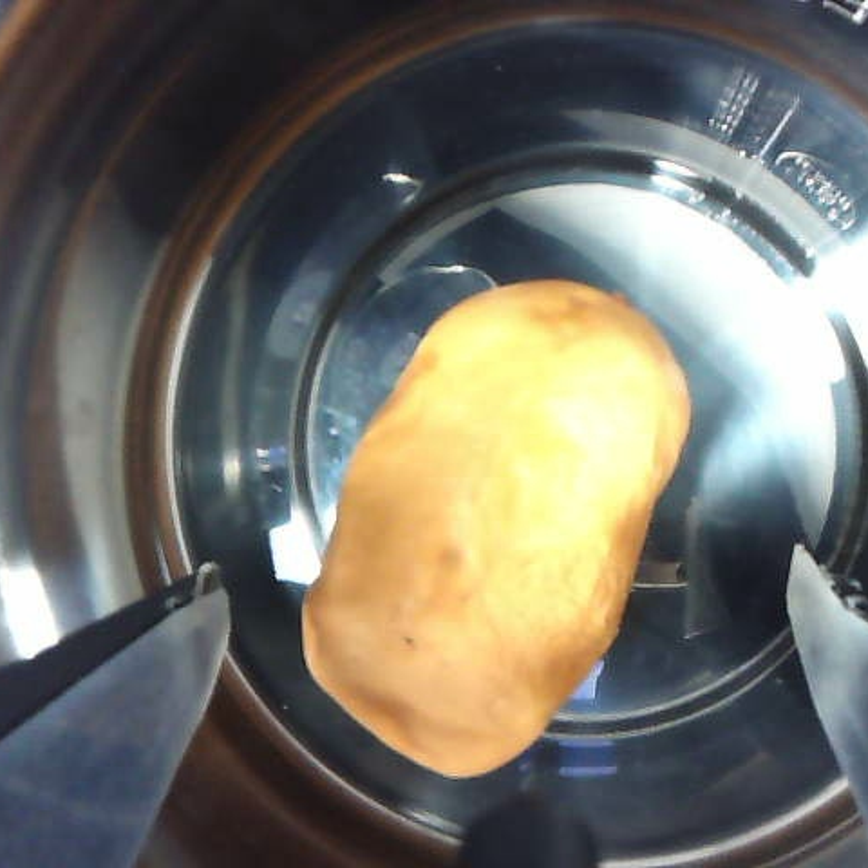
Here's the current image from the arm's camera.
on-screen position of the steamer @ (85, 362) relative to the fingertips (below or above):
above
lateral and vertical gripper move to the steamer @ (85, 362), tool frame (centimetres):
8.5 to the left; 2.6 up
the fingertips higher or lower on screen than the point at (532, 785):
higher
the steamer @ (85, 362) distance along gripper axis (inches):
1.7
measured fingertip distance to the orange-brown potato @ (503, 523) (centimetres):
1.5
